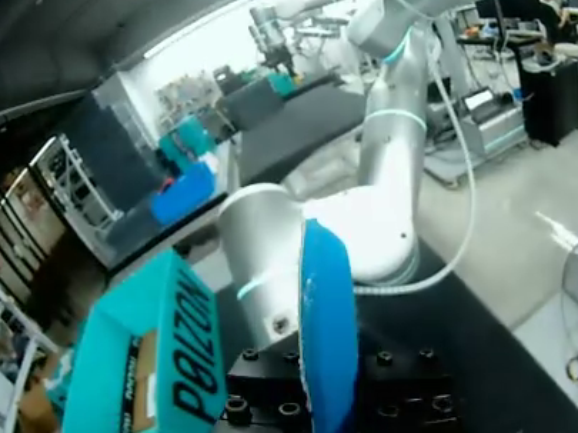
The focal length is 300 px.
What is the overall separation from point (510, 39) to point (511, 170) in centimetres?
95.6

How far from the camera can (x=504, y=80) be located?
170.2 cm

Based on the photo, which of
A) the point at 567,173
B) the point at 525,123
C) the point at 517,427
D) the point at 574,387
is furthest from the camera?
the point at 525,123

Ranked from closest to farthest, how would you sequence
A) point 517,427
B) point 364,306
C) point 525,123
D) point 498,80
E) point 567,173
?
point 517,427 < point 364,306 < point 567,173 < point 525,123 < point 498,80

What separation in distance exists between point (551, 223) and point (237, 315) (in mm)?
1468

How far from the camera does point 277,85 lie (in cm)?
242.3

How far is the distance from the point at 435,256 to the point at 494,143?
159.9 cm

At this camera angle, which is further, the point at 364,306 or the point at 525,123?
the point at 525,123

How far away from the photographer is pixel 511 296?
0.939m

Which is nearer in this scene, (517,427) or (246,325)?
(517,427)

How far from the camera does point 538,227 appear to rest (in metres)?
1.095

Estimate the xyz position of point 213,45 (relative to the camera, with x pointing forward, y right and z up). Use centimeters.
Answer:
(533.9, -168.3, 345.8)

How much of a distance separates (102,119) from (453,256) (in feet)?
6.457

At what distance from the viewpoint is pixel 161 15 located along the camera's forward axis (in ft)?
14.755

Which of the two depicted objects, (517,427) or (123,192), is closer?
(517,427)

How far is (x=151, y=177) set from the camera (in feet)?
5.121

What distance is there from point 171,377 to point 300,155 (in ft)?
3.196

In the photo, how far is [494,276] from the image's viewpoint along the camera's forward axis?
1063 millimetres

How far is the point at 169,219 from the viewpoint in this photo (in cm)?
136.1

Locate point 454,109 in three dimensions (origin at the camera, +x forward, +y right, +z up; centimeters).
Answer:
(196.3, 124.1, 84.4)

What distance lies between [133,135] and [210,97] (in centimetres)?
490.2

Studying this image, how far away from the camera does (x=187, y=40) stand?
17.053ft

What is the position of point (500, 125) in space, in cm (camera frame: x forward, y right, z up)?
(149.6, 130.3, 59.7)
